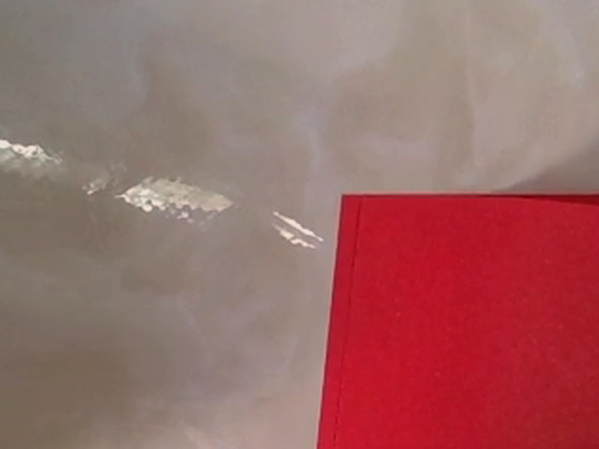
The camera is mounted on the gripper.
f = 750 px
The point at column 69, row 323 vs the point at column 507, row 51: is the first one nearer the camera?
Yes.

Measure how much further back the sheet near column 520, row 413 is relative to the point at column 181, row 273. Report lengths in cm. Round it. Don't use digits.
Four centimetres.

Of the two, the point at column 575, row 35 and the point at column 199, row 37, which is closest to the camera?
The point at column 199, row 37.

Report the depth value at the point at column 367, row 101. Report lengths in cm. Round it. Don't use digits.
Eleven centimetres.

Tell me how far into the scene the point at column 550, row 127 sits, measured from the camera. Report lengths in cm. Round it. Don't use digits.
Fourteen centimetres.

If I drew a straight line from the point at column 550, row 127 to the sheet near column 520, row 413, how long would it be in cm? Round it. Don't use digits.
Five centimetres.

